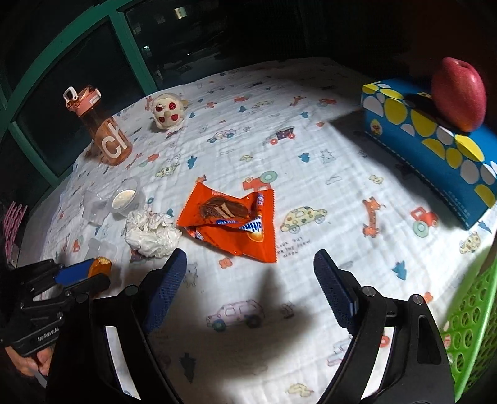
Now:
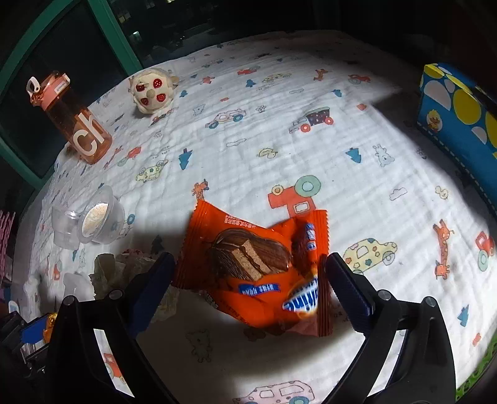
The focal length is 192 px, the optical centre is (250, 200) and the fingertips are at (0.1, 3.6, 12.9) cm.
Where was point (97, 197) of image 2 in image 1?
[124, 186]
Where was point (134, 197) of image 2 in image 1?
[154, 186]
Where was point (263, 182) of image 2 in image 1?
[241, 175]
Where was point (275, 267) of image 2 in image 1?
[238, 216]
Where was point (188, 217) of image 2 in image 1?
[190, 193]
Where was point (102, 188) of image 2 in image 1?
[130, 179]
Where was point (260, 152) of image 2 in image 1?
[241, 157]
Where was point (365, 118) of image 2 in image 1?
[320, 132]
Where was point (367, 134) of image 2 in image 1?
[319, 143]
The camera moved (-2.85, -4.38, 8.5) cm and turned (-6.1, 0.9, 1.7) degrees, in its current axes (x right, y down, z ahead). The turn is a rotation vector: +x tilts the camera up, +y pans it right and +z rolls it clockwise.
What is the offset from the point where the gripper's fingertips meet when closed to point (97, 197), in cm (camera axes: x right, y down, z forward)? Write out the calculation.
Same point in image 1: (124, 186)
Lens distortion: too large to triangulate
Estimated depth ≈ 17.5 cm
Right of the camera ≈ -18.1 cm
Down from the camera ≈ -0.4 cm
From the fingertips = (right, down, depth) − fingertips = (-18.1, -0.4, 17.5) − (0.1, 3.6, 12.9) = (-18.2, -4.0, 4.6) cm
If I closed now, would that point be between the fingertips? no
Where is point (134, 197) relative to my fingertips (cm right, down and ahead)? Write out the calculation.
Same point in image 1: (154, 186)
Lens distortion: significant, but it mostly cancels in the depth
Corrected for the turn = (154, 186) rotated by (6.1, -0.9, -1.7) degrees = (148, 168)
Shift in y = 168 − 197 = -29 px
Pixels from centre = 168 − 200 = -32 px
Depth = (focal length × move down − pixels from centre × move ahead) ÷ shift = (192 × (-4.38) − (-32) × 8.5) ÷ (-29) = (-840.96 − (-272)) ÷ (-29) = -568.96 ÷ (-29) = 19.6 cm
Right of the camera ≈ -13.5 cm
Down from the camera ≈ -0.4 cm
From the fingertips = (right, down, depth) − fingertips = (-13.5, -0.4, 19.6) − (0.1, 3.6, 12.9) = (-13.6, -4.0, 6.7) cm
If I closed now, would that point be between the fingertips? no
